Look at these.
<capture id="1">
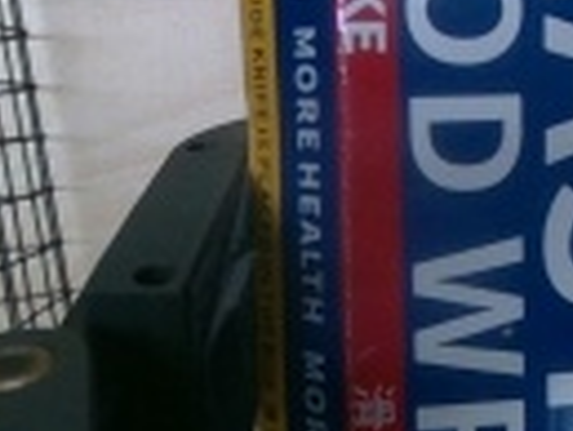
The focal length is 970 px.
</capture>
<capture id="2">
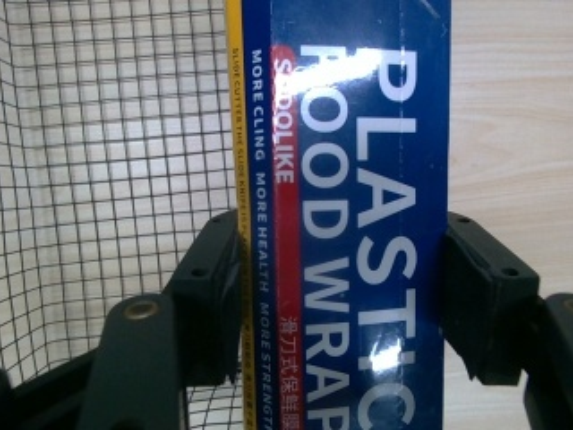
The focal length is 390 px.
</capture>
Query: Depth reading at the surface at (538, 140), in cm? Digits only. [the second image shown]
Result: 26.7
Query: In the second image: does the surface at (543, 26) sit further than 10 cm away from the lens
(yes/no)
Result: yes
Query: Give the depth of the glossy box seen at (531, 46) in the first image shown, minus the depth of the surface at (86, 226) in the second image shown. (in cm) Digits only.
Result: -18.3
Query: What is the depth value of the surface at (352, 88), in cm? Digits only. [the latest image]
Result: 7.8
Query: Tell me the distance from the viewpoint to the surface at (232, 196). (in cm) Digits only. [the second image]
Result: 26.7
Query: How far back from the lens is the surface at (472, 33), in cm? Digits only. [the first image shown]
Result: 7.9
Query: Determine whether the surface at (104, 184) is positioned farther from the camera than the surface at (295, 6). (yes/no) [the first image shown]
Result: yes
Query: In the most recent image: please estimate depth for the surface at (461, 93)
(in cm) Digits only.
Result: 26.4
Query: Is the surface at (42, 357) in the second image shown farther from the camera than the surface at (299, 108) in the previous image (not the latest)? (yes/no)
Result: yes
